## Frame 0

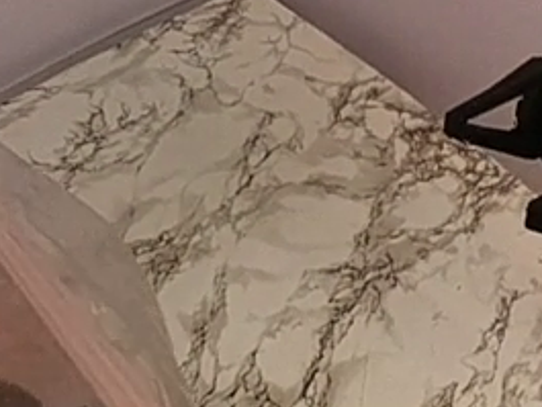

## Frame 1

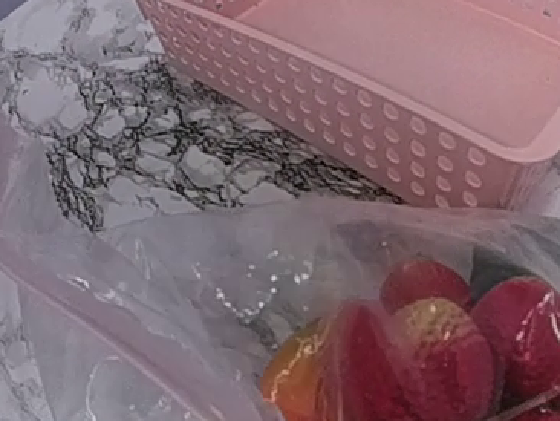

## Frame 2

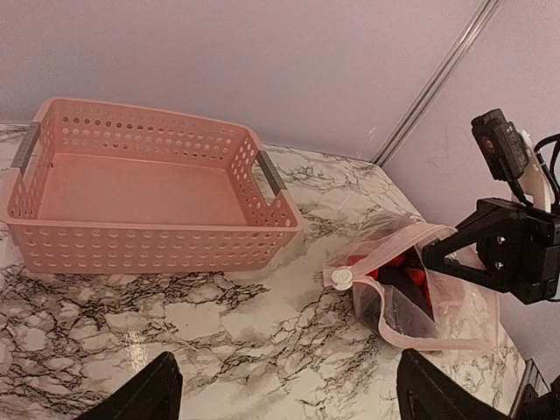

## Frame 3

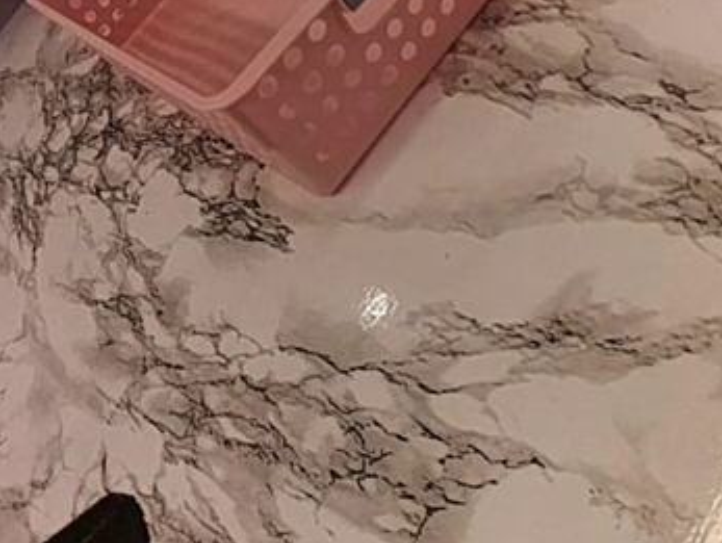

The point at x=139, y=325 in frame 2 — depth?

235 mm

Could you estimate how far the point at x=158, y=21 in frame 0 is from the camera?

776 mm

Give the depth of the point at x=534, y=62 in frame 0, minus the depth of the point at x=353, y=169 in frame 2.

-318 mm

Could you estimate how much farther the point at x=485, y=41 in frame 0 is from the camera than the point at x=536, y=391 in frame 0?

174 mm

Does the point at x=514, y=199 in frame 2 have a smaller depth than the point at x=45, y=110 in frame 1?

yes

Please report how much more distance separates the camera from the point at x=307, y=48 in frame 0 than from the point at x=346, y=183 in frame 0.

128 mm

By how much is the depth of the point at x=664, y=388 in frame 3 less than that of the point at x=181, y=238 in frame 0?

379 mm

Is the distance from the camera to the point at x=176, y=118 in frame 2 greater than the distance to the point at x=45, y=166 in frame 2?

yes

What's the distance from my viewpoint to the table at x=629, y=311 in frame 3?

232 mm

